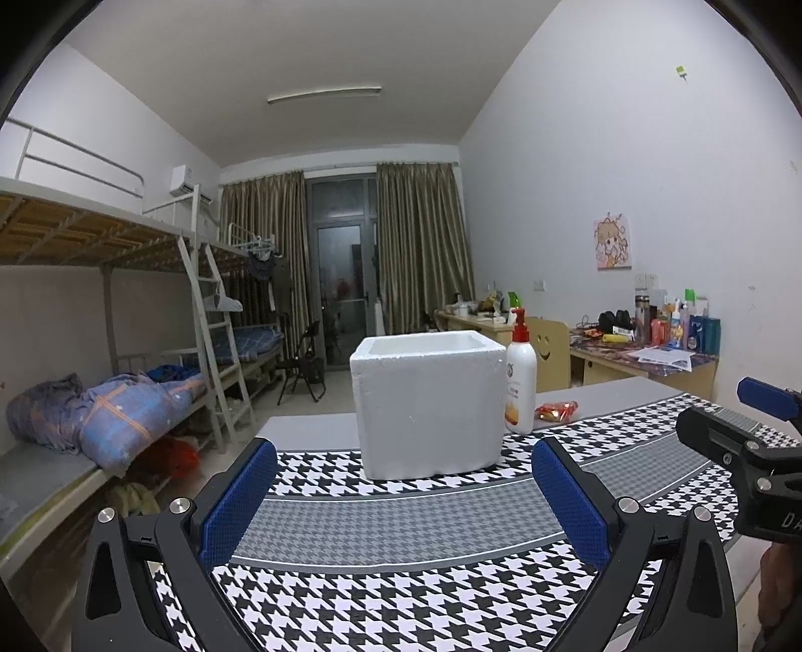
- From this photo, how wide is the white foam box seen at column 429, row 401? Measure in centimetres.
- 17.5 cm
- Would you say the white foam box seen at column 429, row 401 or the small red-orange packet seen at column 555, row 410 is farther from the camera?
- the small red-orange packet
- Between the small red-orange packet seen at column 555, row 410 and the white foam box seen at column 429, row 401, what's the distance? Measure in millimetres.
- 279 mm
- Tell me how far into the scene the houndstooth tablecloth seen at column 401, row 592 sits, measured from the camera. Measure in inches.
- 7.5 in
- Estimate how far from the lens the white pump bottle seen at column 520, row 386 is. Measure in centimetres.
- 44.3 cm
